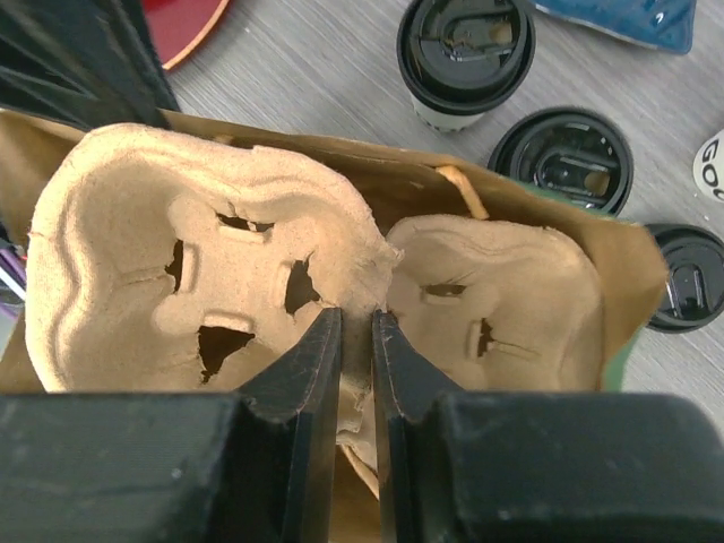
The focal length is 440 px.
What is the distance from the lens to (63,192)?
122mm

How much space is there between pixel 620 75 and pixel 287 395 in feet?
1.398

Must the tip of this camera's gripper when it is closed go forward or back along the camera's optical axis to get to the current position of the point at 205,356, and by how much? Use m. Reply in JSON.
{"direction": "forward", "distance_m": 0.021}

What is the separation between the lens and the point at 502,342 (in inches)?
7.23

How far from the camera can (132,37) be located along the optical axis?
118 mm

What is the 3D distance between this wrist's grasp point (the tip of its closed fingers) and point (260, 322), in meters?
0.040

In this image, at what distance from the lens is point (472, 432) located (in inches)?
1.27

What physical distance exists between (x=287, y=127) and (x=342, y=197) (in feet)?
0.996

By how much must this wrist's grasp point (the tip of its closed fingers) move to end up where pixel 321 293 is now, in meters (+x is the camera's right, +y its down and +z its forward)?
(-0.012, -0.010, 0.009)

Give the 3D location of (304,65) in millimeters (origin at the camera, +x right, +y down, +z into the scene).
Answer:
(-54, -187, 401)

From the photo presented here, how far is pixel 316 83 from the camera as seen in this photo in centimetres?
40.1

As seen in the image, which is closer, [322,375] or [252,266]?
[322,375]

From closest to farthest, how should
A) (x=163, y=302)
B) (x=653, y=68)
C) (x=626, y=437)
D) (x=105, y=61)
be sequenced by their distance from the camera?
(x=626, y=437)
(x=105, y=61)
(x=163, y=302)
(x=653, y=68)

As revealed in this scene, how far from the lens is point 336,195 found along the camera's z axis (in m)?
0.130

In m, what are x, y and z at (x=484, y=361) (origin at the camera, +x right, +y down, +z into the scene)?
(0.051, 0.038, 0.185)

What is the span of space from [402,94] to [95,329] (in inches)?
13.11

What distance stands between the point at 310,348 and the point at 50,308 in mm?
82

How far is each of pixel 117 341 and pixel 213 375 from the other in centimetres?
3.6

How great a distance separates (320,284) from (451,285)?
2.14 inches

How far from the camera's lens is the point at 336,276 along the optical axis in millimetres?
148

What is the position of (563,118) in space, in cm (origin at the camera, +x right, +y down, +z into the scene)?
(12.2, -9.3, 26.9)

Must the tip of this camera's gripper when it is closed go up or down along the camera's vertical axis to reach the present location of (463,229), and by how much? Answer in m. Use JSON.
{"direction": "up", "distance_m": 0.033}

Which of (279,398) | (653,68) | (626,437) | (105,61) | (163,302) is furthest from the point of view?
(653,68)

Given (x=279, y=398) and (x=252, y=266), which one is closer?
(x=279, y=398)

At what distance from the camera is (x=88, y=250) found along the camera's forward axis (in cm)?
13.2

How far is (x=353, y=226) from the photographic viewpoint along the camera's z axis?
133mm

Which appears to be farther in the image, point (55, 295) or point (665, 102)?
point (665, 102)
